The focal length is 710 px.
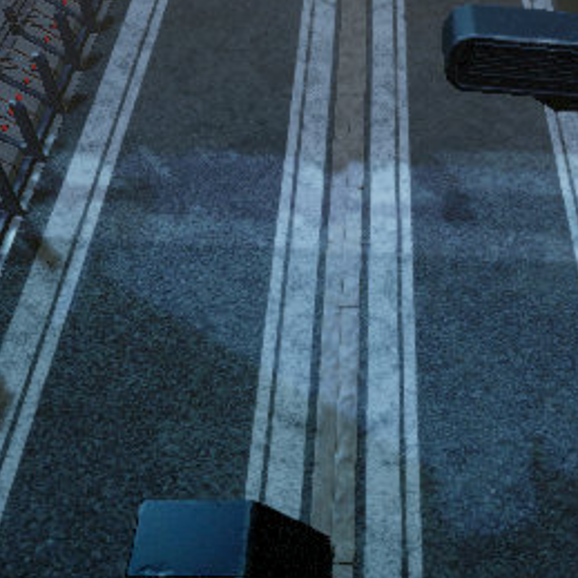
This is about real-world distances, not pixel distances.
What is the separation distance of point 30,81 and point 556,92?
9550 millimetres

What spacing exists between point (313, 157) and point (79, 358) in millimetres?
5166

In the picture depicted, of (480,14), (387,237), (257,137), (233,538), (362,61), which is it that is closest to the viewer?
(233,538)

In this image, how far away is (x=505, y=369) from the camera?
404 inches

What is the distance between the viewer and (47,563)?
9.14m

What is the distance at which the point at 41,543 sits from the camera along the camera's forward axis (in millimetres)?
9273

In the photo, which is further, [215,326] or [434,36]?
[434,36]

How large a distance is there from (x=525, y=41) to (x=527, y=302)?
5.08m

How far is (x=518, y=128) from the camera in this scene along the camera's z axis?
1328 centimetres

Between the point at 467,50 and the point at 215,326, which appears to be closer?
the point at 467,50

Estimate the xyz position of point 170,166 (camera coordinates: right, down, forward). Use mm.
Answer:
(-1898, -2136, 12836)

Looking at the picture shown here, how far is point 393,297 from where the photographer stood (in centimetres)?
1108

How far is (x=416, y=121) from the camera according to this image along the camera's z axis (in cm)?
1343

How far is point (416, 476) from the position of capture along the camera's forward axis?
30.9 ft

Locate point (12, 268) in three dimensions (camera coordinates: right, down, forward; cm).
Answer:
(-395, -33, 1165)

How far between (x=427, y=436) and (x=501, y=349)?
185cm

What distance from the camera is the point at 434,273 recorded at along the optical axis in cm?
1133

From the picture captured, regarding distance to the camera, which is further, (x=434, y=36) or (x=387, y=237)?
(x=434, y=36)

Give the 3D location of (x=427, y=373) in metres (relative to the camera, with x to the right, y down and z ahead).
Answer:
(2.07, 1.23, 10.29)

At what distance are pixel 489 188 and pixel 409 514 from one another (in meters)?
6.06

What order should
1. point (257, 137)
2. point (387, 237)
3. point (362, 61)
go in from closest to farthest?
point (387, 237)
point (257, 137)
point (362, 61)

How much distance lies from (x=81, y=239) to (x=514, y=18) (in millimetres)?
7583

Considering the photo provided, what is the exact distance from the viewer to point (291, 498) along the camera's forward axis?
939cm
